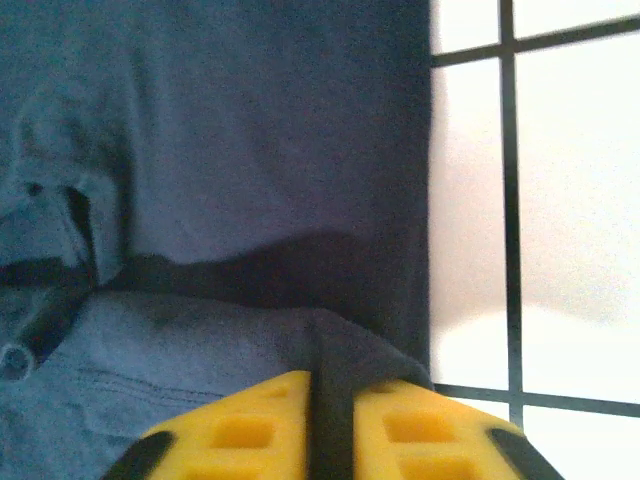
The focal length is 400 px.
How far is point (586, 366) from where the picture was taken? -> It's 108 mm away.
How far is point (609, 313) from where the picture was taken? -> It's 105 mm away.
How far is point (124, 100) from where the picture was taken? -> It's 154 mm away.
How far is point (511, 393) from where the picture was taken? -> It's 116 mm away.
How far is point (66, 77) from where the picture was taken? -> It's 163 mm away.
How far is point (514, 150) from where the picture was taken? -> It's 111 mm away.
